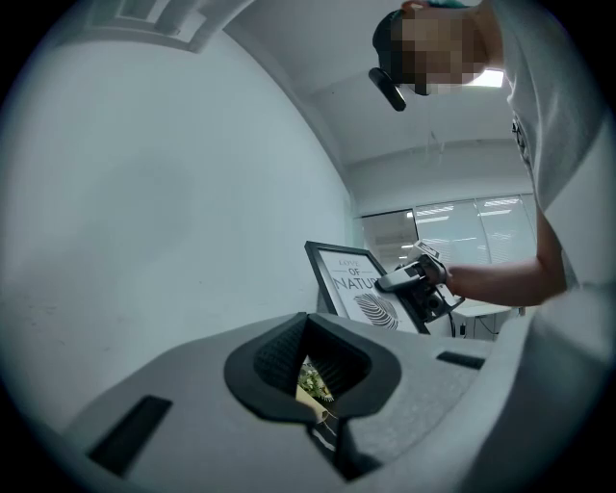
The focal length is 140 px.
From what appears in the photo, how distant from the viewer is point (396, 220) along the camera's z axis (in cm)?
260.2

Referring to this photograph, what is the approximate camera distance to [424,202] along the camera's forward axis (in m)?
2.015

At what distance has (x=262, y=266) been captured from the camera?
60.8 cm

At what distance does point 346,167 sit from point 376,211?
3.924 ft

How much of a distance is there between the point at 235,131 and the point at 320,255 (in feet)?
2.273

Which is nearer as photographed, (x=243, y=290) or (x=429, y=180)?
(x=243, y=290)

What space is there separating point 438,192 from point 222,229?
303.0cm

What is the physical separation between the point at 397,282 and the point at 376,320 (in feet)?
0.250

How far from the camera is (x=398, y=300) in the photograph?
0.677 feet

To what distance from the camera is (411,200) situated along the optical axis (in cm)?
214.3

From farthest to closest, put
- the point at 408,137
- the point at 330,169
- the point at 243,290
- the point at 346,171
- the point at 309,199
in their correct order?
the point at 346,171 → the point at 408,137 → the point at 330,169 → the point at 309,199 → the point at 243,290

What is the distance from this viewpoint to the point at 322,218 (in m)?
1.218

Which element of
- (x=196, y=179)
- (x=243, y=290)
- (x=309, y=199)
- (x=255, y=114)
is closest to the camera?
(x=196, y=179)

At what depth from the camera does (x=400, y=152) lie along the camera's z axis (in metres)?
2.247

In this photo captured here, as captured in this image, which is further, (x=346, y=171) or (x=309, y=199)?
(x=346, y=171)

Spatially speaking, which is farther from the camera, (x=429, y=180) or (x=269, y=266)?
(x=429, y=180)

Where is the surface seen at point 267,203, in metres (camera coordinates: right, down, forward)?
(-0.195, -0.200, 0.670)

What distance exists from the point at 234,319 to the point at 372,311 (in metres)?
0.479

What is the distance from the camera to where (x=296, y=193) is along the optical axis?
0.907 metres

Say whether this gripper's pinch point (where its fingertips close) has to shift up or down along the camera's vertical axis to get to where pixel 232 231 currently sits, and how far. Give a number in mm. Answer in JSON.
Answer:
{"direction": "up", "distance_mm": 104}

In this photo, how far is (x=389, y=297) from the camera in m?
0.206

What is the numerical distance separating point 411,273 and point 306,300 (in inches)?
29.46

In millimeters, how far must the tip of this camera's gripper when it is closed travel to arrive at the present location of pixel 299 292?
745

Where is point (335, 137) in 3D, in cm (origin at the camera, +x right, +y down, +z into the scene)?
(48.2, -188.3, 216.9)

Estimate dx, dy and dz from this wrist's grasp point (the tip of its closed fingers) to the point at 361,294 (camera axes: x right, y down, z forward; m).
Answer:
(0.069, 0.017, 0.085)

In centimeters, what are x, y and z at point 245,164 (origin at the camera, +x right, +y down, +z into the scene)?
(-27.4, -36.0, 56.8)

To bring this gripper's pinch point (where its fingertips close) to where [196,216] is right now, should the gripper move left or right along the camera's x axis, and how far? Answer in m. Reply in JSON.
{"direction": "left", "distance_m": 0.356}
